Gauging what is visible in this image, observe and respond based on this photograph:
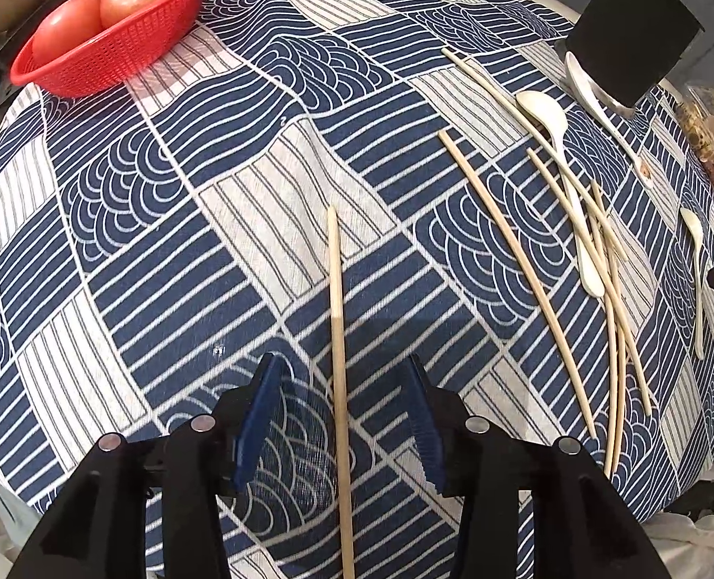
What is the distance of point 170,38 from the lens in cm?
14.5

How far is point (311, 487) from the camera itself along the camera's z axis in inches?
4.57

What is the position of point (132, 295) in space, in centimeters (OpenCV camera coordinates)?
(-10.3, 0.4, 12.4)

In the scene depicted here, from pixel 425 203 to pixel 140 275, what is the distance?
5.54 inches

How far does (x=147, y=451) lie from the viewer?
66mm

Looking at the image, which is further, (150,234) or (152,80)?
(152,80)

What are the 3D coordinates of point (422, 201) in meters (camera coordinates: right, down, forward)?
(0.032, -0.042, 0.153)

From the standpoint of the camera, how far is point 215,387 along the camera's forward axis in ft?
0.397

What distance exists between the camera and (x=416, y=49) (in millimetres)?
186

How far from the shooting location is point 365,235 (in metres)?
0.144

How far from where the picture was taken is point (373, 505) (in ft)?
0.384

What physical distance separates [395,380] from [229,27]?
263 millimetres

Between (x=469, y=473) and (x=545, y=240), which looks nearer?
(x=469, y=473)

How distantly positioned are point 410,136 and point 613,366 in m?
0.178

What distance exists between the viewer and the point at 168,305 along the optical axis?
0.126m

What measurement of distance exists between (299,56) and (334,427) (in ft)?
0.698

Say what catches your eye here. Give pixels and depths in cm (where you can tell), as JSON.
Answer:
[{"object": "red basket", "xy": [112, 44]}, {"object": "lone pale wooden chopstick", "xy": [340, 360], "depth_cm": 12.9}, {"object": "patterned tablecloth", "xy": [234, 201], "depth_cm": 14.0}]
